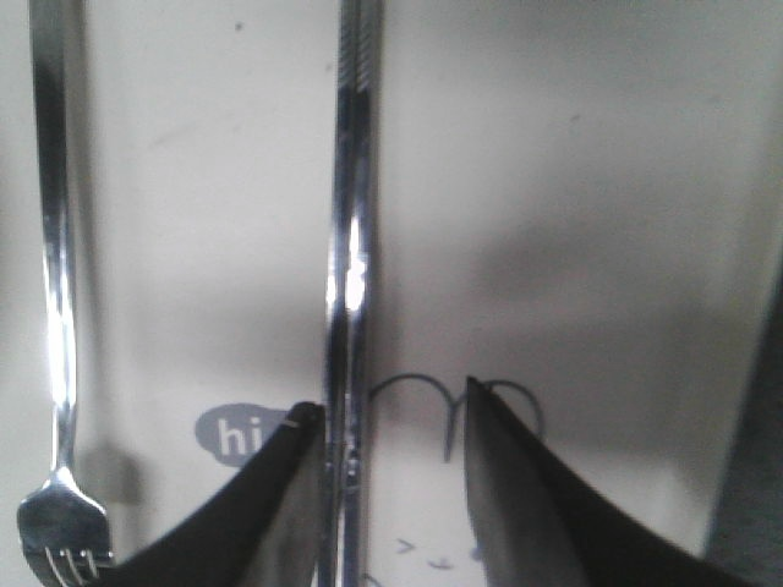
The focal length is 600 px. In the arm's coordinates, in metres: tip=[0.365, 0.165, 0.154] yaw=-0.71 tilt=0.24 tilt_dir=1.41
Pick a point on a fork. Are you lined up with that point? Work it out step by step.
Fork: pixel (64, 525)
Where the gripper would land: (419, 384)
Error right in the image: about -0.085 m
Error up in the image: about -0.030 m
Image right, in the arm's axes = (cos(yaw), sin(yaw)) = (cos(-0.71), sin(-0.71)) = (0.758, -0.652)
Image up, in the arm's axes = (-sin(yaw), cos(yaw)) = (0.652, 0.758)
Move = error right * image right + error up * image up = -0.085 * (0.758, -0.652) + (-0.030) * (0.652, 0.758) = (-0.084, 0.033) m
Goal = tip + move = (0.365, 0.165) + (-0.084, 0.033) = (0.281, 0.198) m
Distance to move = sqrt((-0.084)^2 + 0.033^2) = 0.090 m
Lined up (within 0.02 m)? 0.090 >= 0.02, so no
